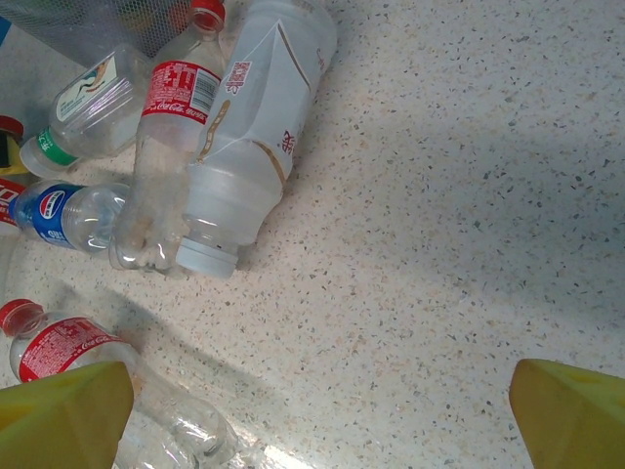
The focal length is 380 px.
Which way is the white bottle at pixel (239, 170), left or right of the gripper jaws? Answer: left
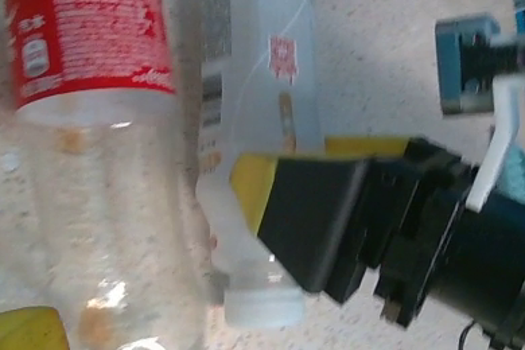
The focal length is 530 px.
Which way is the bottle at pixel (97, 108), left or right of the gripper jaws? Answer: left
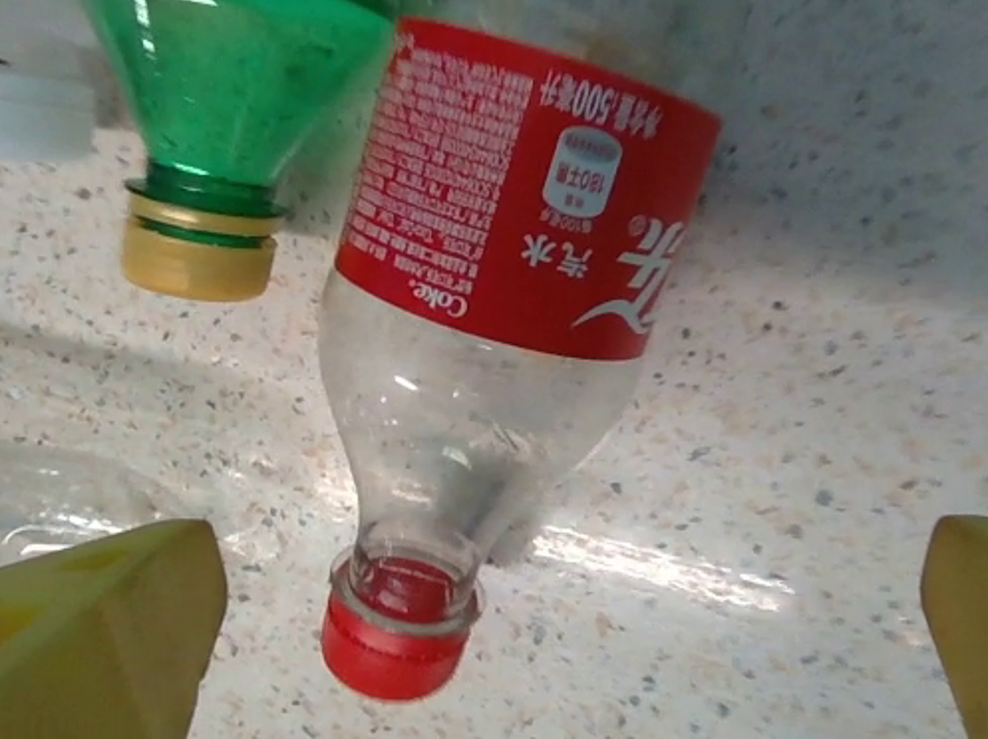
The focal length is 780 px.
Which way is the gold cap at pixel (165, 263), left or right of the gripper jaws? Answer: left
